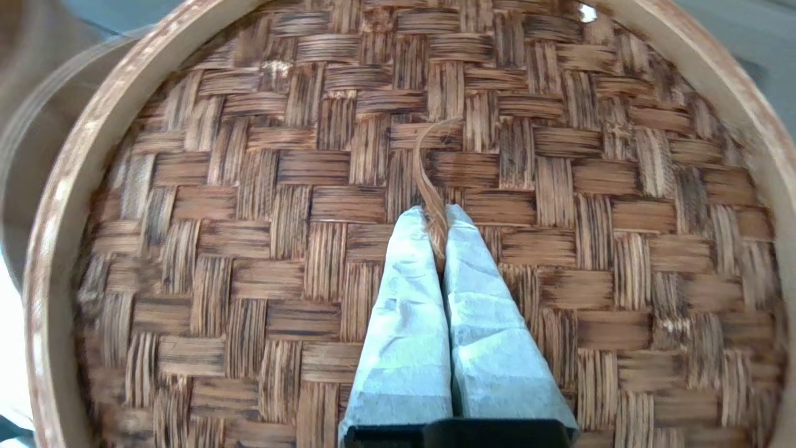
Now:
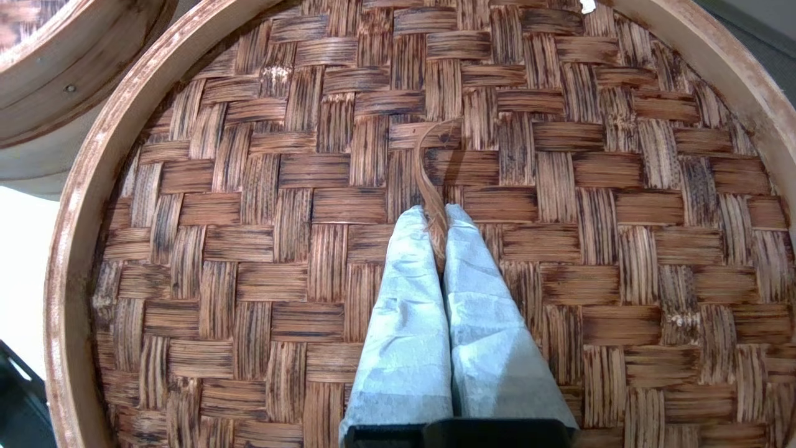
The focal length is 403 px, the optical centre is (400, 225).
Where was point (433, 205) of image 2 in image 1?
moved
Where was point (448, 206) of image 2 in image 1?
moved
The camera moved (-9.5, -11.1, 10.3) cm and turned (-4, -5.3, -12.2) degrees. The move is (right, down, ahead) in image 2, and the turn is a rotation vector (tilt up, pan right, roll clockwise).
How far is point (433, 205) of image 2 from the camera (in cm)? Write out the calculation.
In image 1: it moved, so can't triangulate
Depth by eye ≈ 13.7 cm
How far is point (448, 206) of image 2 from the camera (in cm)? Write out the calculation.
In image 1: it moved, so can't triangulate
Depth by eye ≈ 14.1 cm
